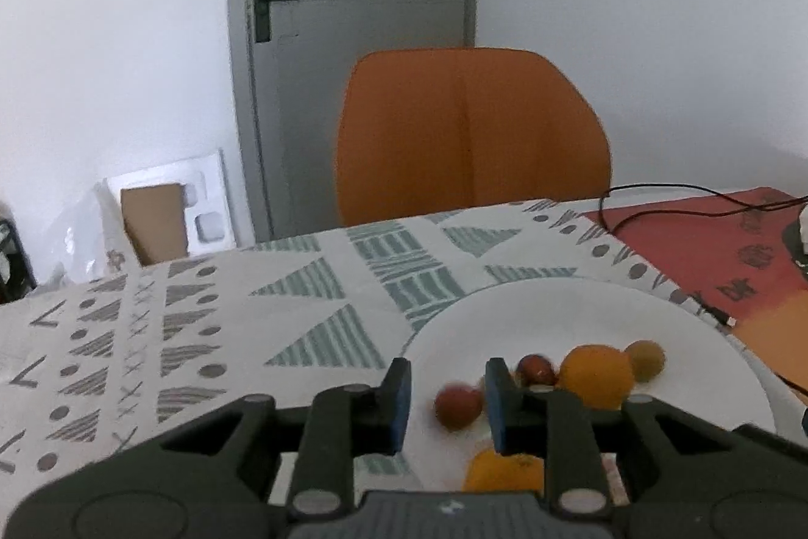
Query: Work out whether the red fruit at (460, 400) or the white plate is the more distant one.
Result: The white plate, it's more distant.
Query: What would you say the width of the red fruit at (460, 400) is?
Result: 1.0 inches, roughly.
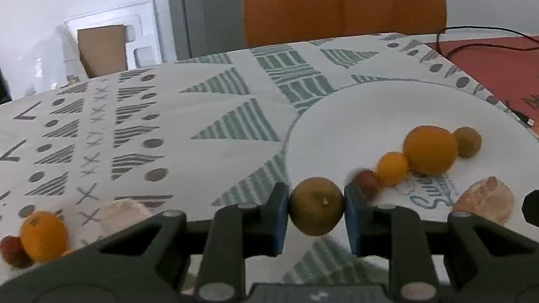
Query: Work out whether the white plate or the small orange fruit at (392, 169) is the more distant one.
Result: The white plate, it's more distant.
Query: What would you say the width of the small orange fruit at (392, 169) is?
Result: 1.0 inches, roughly.
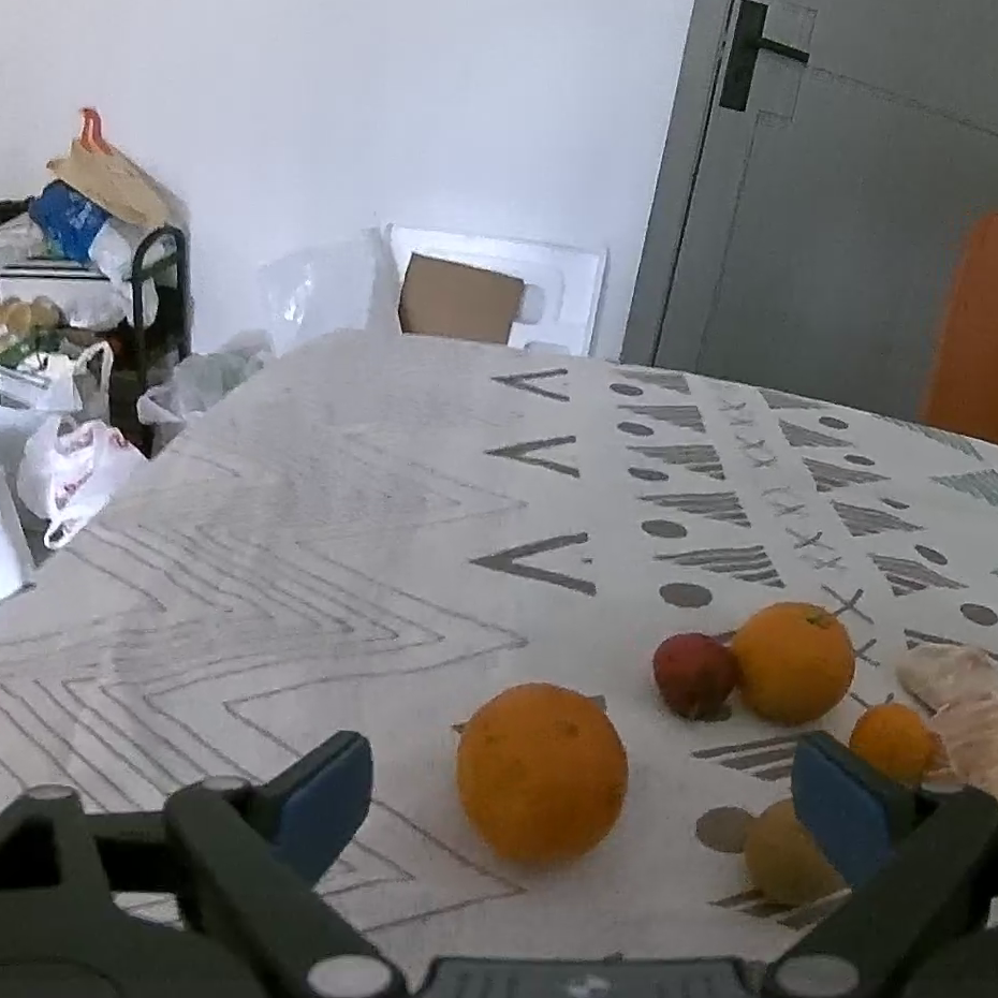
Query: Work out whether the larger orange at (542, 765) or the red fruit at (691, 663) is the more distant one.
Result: The red fruit, it's more distant.
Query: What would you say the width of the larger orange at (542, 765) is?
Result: 1.6 inches, roughly.
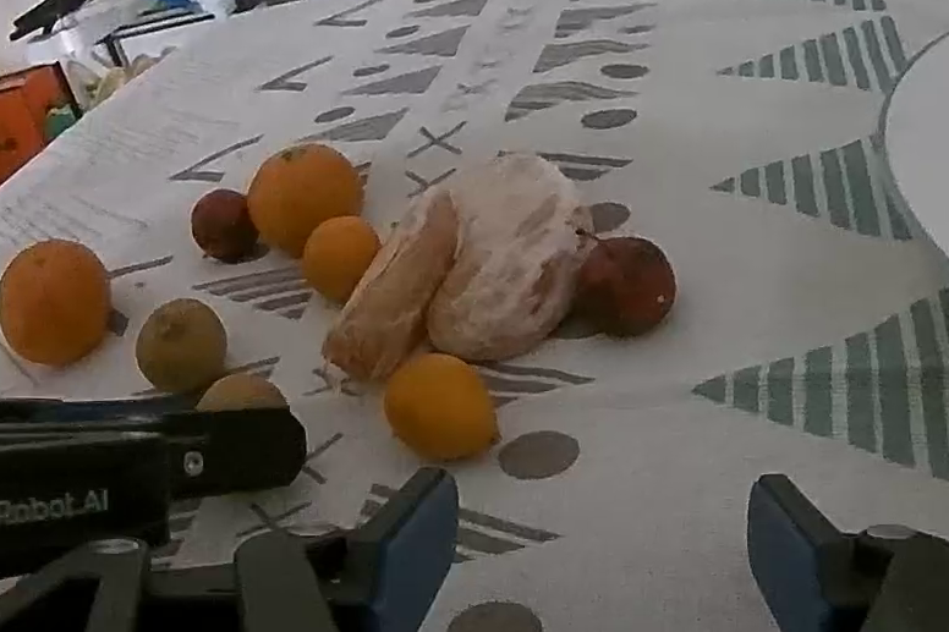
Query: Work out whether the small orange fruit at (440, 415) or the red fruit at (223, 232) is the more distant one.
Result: The red fruit, it's more distant.
